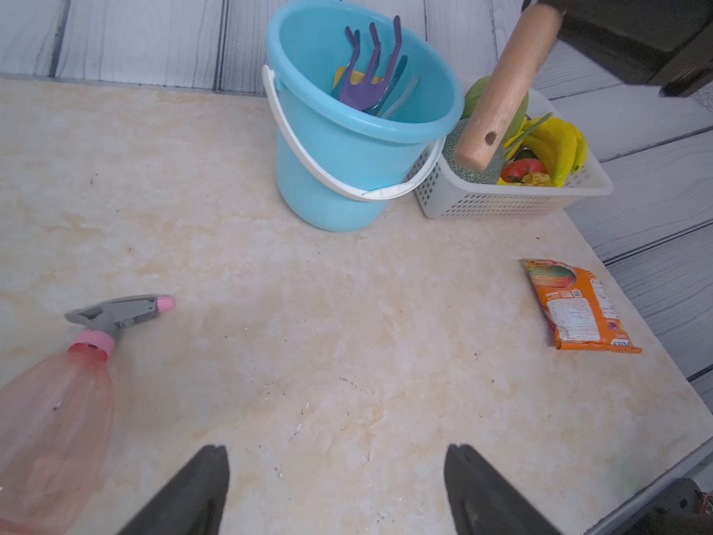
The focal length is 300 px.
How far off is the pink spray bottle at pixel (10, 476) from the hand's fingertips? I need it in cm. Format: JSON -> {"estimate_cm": 21}
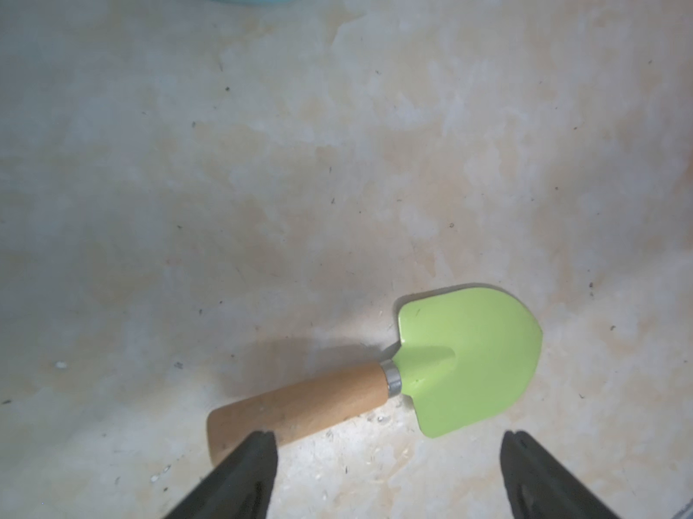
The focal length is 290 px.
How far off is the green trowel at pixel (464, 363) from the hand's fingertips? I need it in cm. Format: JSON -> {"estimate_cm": 10}
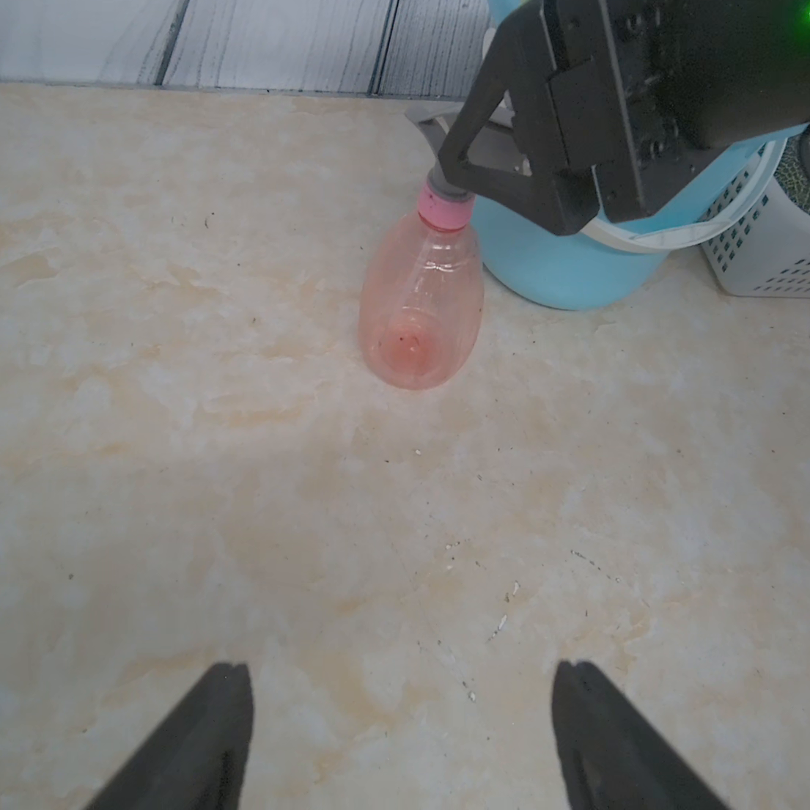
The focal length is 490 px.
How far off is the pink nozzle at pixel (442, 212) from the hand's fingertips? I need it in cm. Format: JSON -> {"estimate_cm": 21}
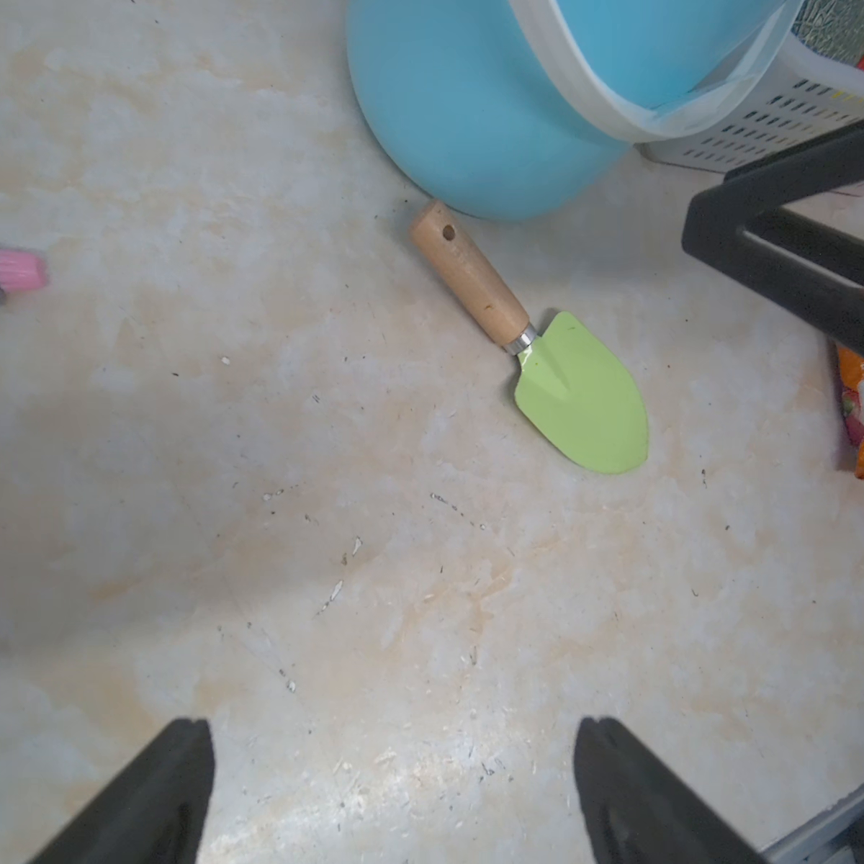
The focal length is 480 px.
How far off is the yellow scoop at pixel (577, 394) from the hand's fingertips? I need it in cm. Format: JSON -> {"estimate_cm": 24}
